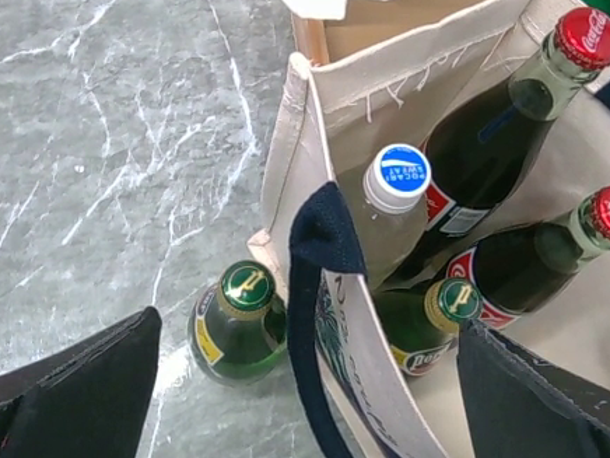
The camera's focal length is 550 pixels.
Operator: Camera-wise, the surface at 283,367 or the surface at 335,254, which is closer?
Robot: the surface at 335,254
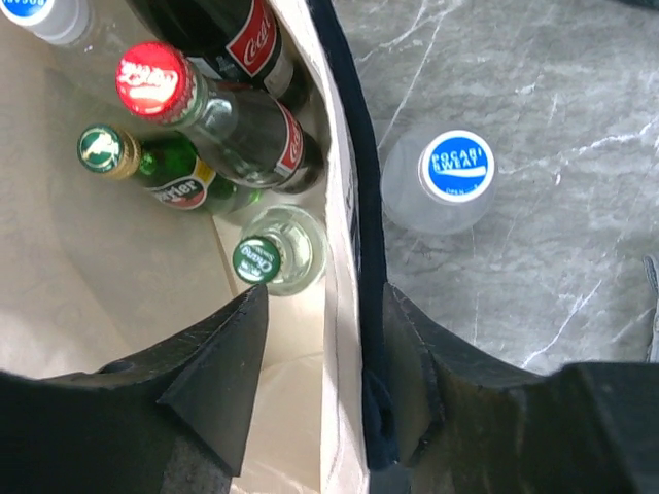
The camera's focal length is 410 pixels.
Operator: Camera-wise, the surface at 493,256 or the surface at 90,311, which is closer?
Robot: the surface at 90,311
